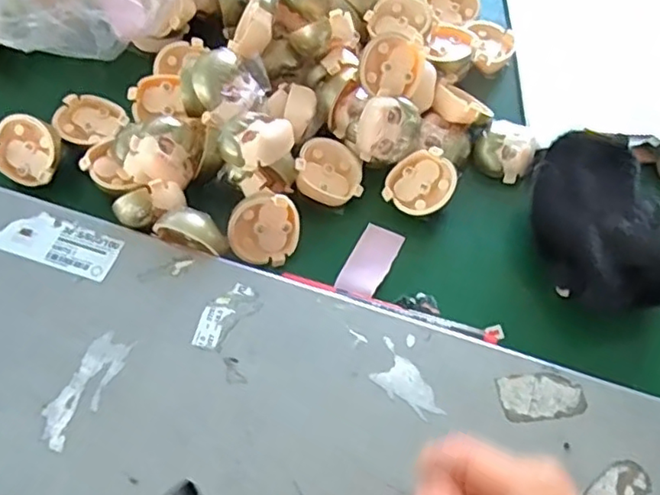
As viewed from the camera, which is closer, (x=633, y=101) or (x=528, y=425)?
(x=528, y=425)

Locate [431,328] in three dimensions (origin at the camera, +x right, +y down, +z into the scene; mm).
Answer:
(62, 50, 372)

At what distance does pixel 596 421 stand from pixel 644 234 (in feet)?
0.387

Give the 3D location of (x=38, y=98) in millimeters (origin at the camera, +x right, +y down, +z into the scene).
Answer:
(-251, -128, 533)

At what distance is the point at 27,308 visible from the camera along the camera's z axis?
37.3 centimetres

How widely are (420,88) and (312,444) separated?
0.865 ft

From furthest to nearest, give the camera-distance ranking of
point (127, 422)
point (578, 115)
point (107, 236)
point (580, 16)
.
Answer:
point (580, 16) → point (578, 115) → point (107, 236) → point (127, 422)

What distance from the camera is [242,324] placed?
37.1 cm

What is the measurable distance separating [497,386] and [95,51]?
369mm

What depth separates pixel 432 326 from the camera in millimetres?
378

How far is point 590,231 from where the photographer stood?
38.2 cm

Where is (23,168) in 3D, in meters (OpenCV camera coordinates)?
(-0.218, -0.056, 0.441)

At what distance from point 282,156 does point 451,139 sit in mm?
133

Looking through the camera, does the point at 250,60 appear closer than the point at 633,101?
Yes

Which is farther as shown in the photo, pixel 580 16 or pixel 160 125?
pixel 580 16

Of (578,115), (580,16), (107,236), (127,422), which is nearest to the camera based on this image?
(127,422)

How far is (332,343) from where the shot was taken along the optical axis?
36.3cm

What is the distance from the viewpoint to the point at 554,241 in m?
0.398

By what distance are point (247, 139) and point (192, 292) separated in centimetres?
10.4

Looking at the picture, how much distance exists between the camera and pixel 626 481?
0.328 m

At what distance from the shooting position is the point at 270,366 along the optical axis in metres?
0.358

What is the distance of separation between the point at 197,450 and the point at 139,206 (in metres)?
0.157

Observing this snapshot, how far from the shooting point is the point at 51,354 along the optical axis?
35.8 centimetres
